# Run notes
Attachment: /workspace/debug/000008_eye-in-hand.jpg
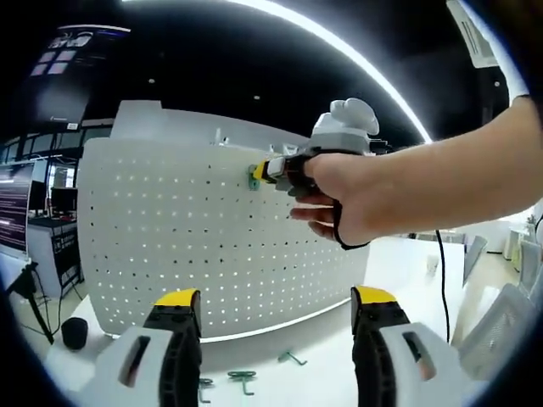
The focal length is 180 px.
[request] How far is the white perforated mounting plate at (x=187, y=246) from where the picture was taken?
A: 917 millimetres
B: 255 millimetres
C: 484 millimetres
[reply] B
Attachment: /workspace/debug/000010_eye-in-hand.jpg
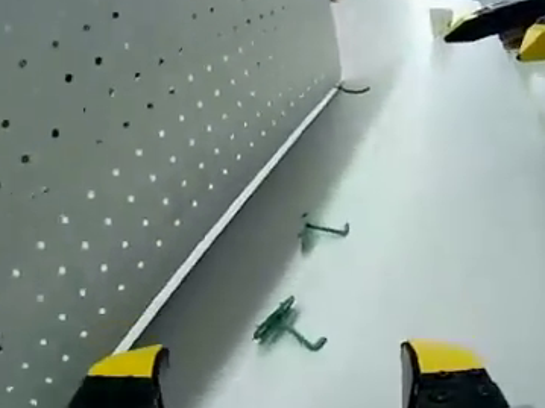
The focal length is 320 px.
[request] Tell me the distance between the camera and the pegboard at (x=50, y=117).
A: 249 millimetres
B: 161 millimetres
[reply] B
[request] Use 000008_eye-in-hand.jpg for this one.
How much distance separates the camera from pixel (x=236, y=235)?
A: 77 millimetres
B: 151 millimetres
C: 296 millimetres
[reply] C
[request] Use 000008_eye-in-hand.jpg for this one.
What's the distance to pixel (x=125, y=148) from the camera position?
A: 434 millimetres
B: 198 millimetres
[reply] B
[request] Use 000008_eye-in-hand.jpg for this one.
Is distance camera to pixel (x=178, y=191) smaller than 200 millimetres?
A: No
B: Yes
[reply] A
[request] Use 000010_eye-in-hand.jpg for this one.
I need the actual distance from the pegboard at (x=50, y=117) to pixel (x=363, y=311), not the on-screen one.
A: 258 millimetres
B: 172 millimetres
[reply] A
